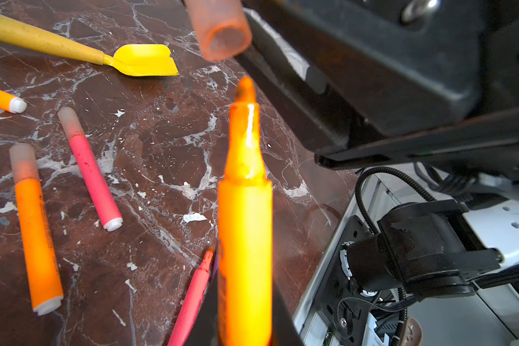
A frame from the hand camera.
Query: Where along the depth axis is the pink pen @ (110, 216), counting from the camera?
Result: 7.3 in
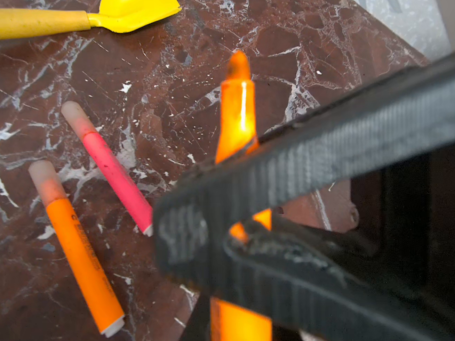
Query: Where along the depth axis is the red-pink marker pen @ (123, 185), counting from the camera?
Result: 7.6 in
